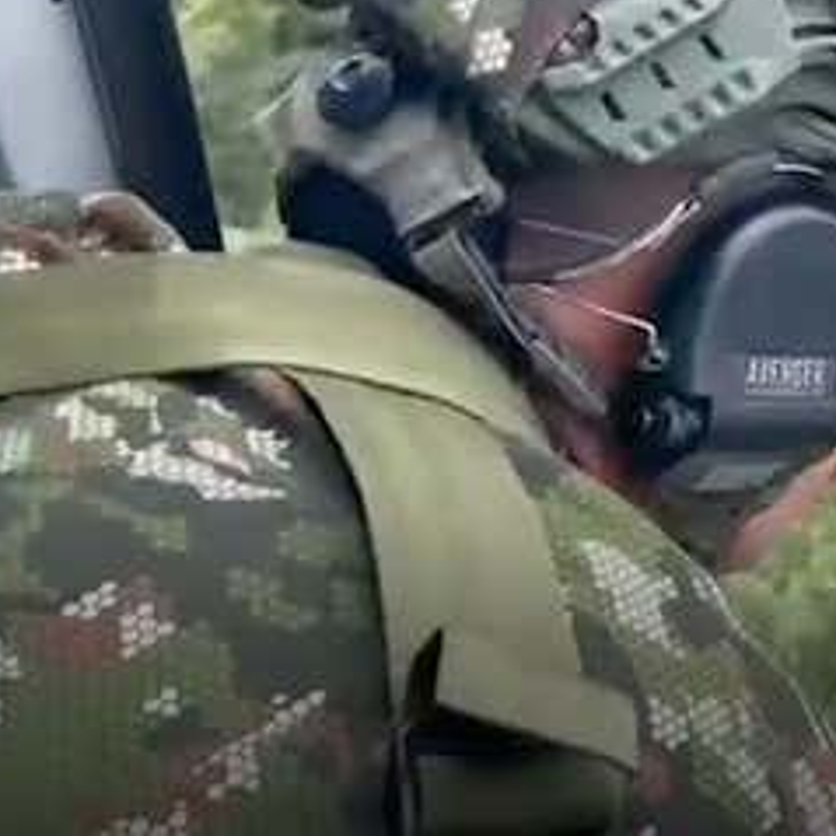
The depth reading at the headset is 1.92 metres.
